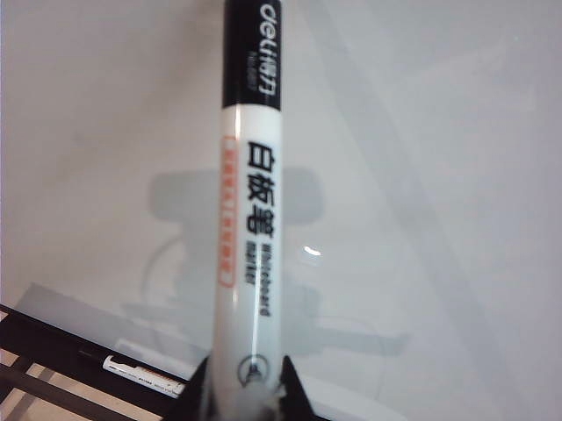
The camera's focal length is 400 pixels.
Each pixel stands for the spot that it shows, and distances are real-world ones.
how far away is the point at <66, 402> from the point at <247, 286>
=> 40.9 cm
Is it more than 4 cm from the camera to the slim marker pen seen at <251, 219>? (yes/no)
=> yes
